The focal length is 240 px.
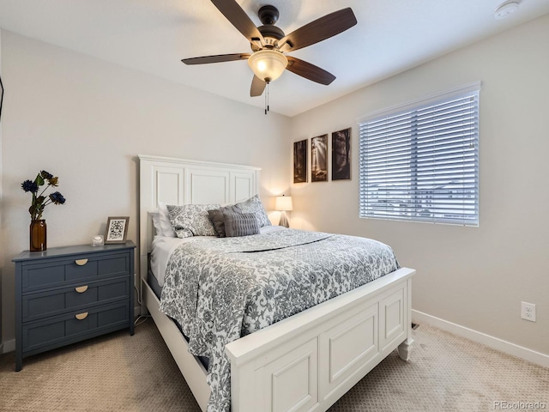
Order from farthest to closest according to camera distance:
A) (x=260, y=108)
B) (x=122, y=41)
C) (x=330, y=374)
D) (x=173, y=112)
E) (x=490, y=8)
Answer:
(x=260, y=108), (x=173, y=112), (x=122, y=41), (x=490, y=8), (x=330, y=374)

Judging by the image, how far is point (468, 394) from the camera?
152cm

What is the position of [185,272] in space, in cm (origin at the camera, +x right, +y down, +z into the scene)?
(-57, 43, 157)

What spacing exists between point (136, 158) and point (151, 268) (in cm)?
116

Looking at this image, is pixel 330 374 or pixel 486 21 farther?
pixel 486 21

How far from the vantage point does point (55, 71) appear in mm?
2158

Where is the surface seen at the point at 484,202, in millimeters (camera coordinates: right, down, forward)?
(1789, -33, 2070)

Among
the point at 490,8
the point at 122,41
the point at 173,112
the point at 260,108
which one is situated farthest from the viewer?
the point at 260,108

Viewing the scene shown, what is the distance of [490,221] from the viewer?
6.71 feet

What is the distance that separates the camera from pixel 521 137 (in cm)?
190

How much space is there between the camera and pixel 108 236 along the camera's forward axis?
2307mm

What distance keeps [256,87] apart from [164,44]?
0.88 metres

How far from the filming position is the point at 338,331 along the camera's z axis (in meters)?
1.34

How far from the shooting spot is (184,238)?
7.34ft

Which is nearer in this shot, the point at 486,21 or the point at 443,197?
the point at 486,21

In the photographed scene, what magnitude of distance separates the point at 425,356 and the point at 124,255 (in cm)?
263

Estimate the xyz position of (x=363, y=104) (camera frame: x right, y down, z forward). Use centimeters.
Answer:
(109, -124, 297)

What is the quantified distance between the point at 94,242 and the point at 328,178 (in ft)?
9.08

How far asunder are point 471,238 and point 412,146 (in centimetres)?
104

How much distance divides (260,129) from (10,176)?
2.69 meters

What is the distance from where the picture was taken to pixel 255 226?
243cm

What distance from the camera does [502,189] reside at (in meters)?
1.98

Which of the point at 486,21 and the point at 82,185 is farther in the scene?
the point at 82,185
